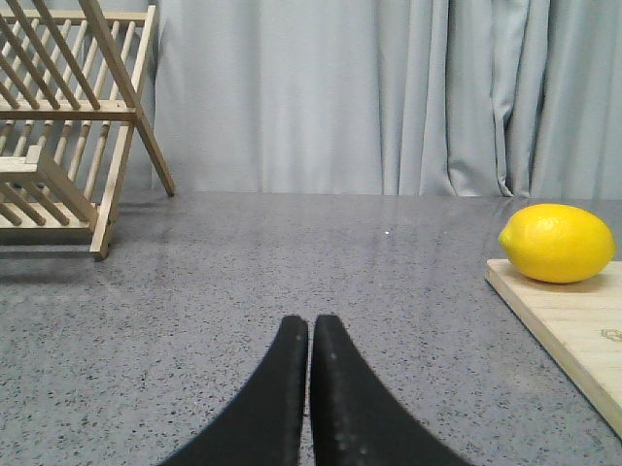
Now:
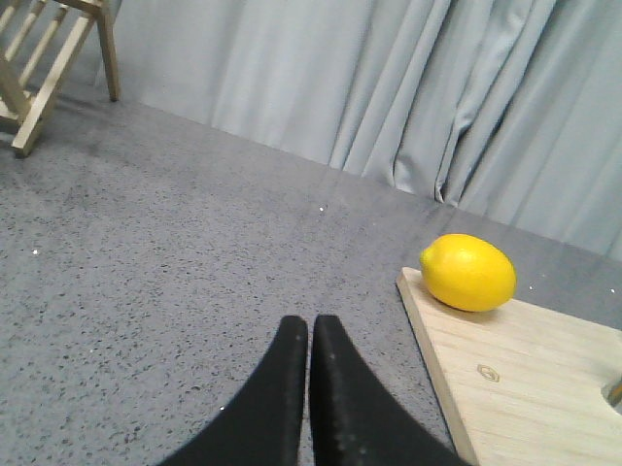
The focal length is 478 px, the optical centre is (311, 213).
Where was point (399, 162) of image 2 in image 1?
[453, 169]
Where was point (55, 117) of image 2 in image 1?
[123, 222]
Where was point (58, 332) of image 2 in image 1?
[162, 393]
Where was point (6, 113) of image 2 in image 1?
[78, 224]
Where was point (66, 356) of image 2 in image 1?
[173, 412]
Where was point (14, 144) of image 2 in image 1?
[91, 249]
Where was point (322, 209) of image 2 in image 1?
[387, 232]
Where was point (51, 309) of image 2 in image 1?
[151, 375]
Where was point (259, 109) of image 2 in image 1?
[301, 162]
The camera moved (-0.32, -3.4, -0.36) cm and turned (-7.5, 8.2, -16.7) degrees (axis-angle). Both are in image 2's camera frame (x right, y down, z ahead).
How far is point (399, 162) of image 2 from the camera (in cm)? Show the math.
Same point in image 1: (453, 169)
Lens distortion: small
Without the rotation = (453, 169) rotated by (7.5, -8.2, 16.7) degrees = (399, 141)
Disparity in y = 141 - 162 = -21 px
Pixels from centre = 141 - 213 = -72 px
Depth = (focal length × move down - pixels from centre × move ahead) / disparity = (478 × (-3.4) - (-72) × (-0.36)) / (-21) = (-1625.2 - 25.92) / (-21) = -1651.12 / (-21) = 78.6 cm
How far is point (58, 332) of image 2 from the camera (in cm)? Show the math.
Same point in image 1: (162, 393)
Lens distortion: small
Without the rotation = (162, 393) rotated by (7.5, -8.2, 16.7) degrees = (52, 273)
Disparity in y = 273 - 332 = -59 px
Pixels from centre = 273 - 213 = 60 px
Depth = (focal length × move down - pixels from centre × move ahead) / disparity = (478 × (-3.4) - 60 × (-0.36)) / (-59) = (-1625.2 - (-21.6)) / (-59) = -1603.6 / (-59) = 27.2 cm
